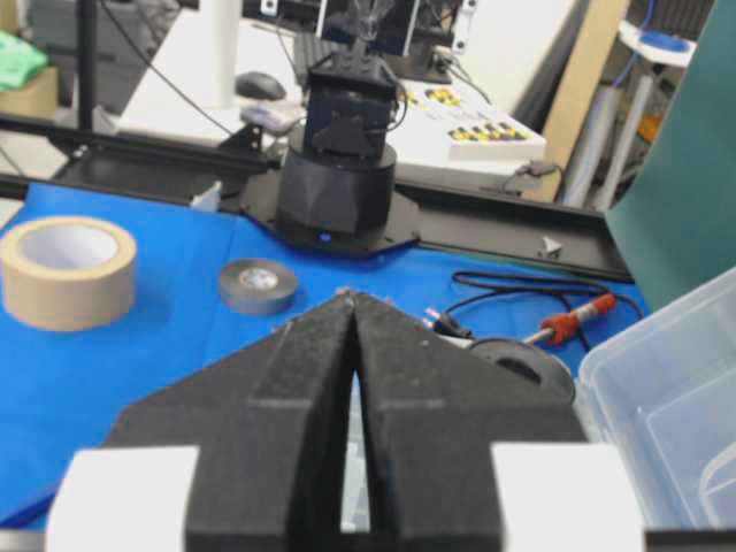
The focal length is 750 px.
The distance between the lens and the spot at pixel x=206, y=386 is 3.9 inches.
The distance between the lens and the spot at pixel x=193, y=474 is 3.1 inches.
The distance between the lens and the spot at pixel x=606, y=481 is 3.1 inches.
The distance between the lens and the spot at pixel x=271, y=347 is 4.6 inches.
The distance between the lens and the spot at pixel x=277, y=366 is 4.3 inches.
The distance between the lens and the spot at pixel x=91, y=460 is 3.1 inches.
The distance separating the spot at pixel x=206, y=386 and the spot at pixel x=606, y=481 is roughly 2.0 inches.
